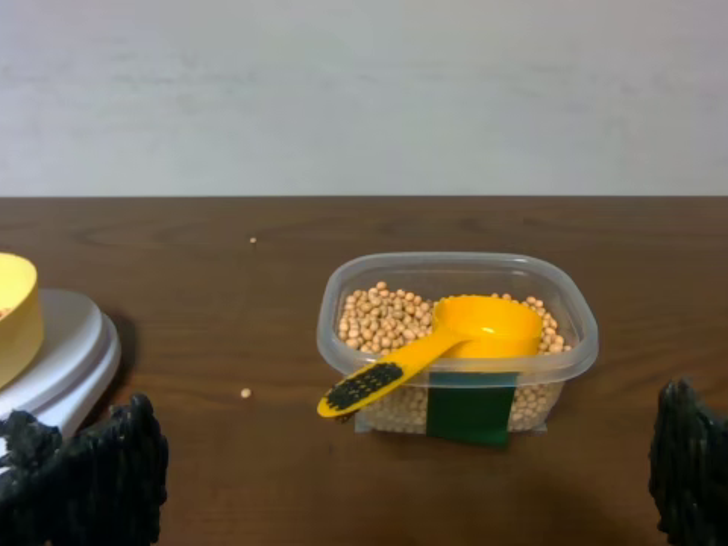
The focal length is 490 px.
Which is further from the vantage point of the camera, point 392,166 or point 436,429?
point 392,166

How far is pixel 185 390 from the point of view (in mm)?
345

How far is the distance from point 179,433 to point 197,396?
31 millimetres

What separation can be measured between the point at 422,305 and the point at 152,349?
0.684 feet

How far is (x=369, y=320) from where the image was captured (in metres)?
0.305

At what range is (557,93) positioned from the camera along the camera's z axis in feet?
1.816

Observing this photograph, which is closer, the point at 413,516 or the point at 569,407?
the point at 413,516

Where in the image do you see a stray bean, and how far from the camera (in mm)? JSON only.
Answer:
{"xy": [246, 393], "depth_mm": 338}

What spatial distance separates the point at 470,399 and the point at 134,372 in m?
0.243

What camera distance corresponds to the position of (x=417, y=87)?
0.554 m

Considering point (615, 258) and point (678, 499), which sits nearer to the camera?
point (678, 499)

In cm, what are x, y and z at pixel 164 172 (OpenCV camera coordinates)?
(-24.1, -12.3, 61.4)

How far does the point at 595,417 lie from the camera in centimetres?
29.9

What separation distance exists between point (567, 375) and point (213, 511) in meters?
0.200

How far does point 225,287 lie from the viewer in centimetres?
45.4

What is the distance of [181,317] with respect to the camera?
419 millimetres

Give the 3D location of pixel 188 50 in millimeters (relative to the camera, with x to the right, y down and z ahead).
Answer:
(-189, -241, 542)

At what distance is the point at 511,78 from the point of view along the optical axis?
0.547 metres
